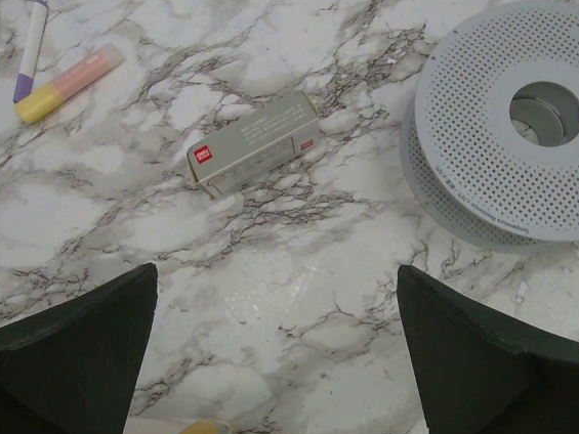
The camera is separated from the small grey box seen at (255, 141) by 33.1 cm.
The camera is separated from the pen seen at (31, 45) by 43.1 cm.
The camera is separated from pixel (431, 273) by 34.8 cm.
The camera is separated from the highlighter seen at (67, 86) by 40.9 cm.
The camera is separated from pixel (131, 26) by 43.4 cm.
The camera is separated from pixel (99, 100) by 41.6 cm.
